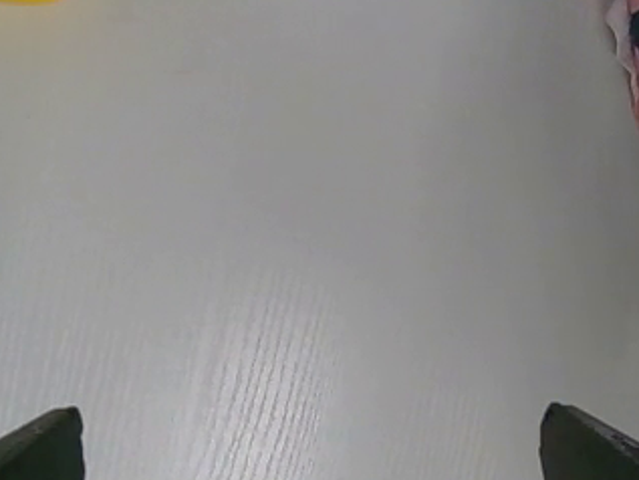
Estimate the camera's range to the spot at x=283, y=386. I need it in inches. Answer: 13.0 inches
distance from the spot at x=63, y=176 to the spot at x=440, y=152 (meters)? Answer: 0.167 meters
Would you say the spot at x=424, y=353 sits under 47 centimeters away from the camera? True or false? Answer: true
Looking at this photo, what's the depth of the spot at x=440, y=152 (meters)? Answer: 0.367 meters
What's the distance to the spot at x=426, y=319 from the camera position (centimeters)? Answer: 36.3 centimeters
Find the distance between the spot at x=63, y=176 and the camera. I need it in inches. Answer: 11.6 inches
